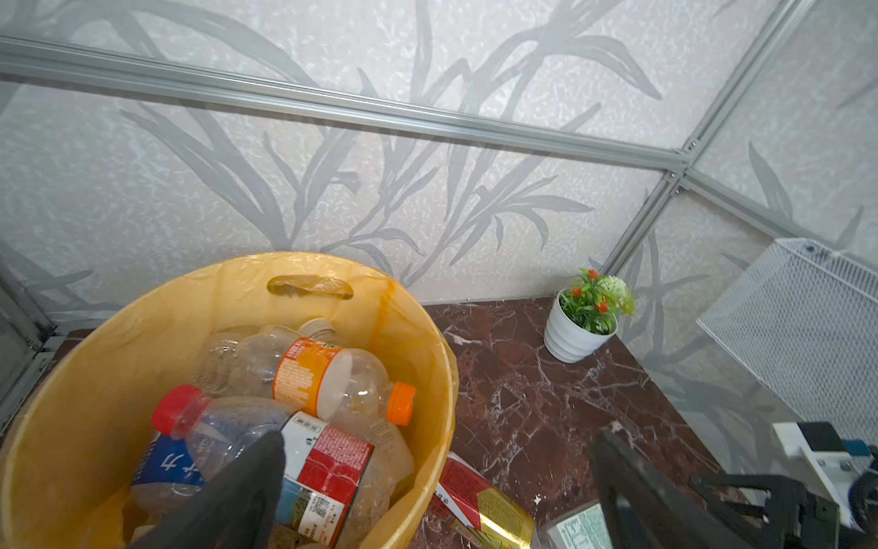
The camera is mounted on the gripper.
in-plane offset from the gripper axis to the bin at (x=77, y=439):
23.3 centimeters to the left, 9.3 centimeters down
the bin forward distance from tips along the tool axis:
7.5 centimeters
